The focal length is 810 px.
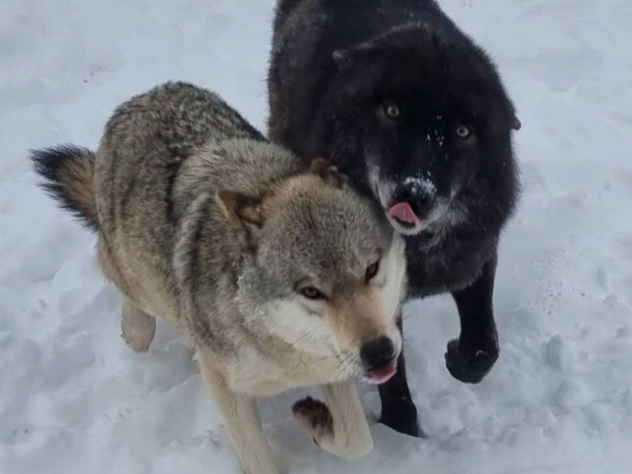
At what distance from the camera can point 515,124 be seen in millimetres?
3757

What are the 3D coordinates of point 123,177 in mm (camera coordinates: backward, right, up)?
(-4250, -1000, 310)

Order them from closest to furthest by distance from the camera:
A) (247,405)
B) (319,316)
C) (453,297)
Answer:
(319,316), (247,405), (453,297)

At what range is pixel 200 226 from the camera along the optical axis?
3664mm

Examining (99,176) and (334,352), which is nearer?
(334,352)

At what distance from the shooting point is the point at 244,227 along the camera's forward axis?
327cm

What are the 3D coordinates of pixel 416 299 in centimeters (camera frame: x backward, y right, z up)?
(-405, 50, -31)

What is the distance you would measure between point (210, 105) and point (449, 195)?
1589 millimetres

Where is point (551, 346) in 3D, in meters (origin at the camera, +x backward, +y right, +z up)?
(-4.46, 1.29, -0.60)

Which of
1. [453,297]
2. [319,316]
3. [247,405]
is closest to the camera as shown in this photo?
[319,316]

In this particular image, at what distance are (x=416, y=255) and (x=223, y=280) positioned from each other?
0.94 meters

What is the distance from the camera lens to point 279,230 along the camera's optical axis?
3.20 m

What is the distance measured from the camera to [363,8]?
4708 mm

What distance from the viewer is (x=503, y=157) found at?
3.76 metres

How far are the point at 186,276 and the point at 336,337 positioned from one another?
38.6 inches

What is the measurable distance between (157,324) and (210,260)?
162 cm

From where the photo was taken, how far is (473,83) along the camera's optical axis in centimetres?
355

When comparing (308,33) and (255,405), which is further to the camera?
(308,33)

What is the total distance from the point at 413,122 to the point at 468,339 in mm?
1275

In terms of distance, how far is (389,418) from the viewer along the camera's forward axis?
164 inches

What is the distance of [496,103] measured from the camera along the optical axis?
11.9ft

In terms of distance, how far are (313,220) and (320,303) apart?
1.09 ft

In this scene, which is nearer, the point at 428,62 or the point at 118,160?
the point at 428,62
